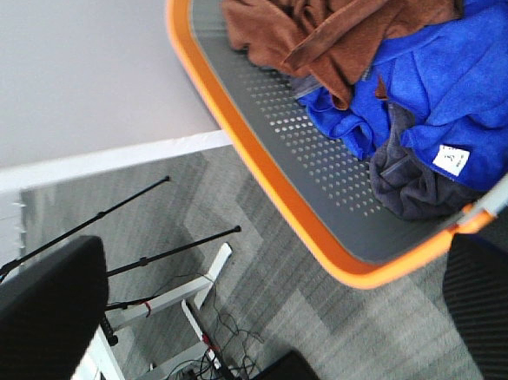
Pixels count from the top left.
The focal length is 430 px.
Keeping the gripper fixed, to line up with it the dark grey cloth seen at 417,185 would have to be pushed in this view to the left.
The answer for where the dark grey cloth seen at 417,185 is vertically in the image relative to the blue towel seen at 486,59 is down.
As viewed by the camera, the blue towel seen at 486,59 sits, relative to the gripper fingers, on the right.
